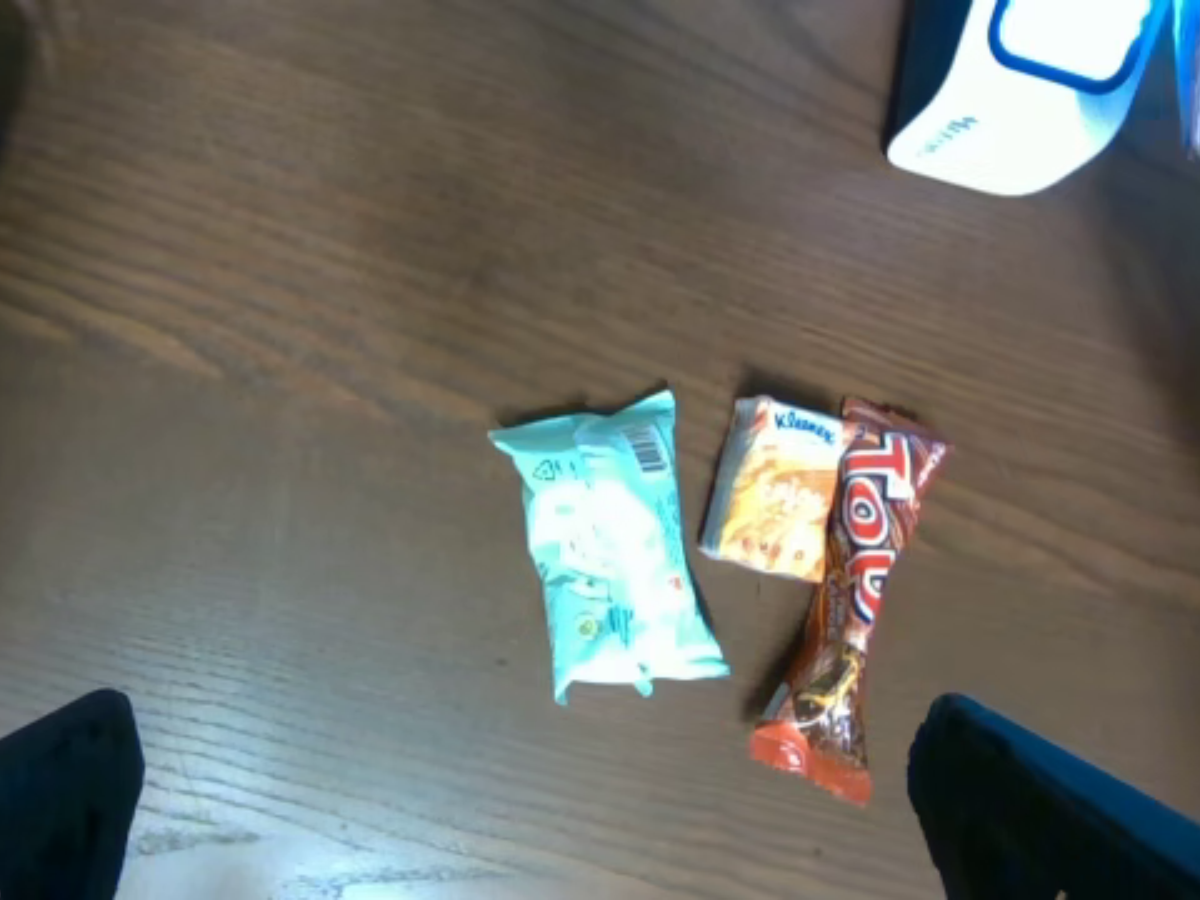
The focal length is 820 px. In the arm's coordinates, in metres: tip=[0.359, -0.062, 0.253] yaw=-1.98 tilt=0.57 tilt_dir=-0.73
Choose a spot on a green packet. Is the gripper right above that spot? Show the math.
Green packet: at (596, 461)
Where the gripper would land: (398, 578)
Offset right in the picture: about 0.078 m
Offset up in the picture: about 0.050 m
Picture right, in the arm's axes = (cos(yaw), sin(yaw)) = (cos(-1.98), sin(-1.98)) = (-0.398, -0.917)
Picture up, in the arm's axes = (-sin(yaw), cos(yaw)) = (0.917, -0.398)
Move = offset right * picture right + offset up * picture up = 0.078 * (-0.398, -0.917) + 0.050 * (0.917, -0.398) = (0.015, -0.091) m
New position = tip + move = (0.359, -0.062) + (0.015, -0.091) = (0.374, -0.153) m
Length of the move = sqrt(0.015^2 + (-0.091)^2) = 0.092 m
Lined up (within 0.02 m)? 0.092 >= 0.02, so no
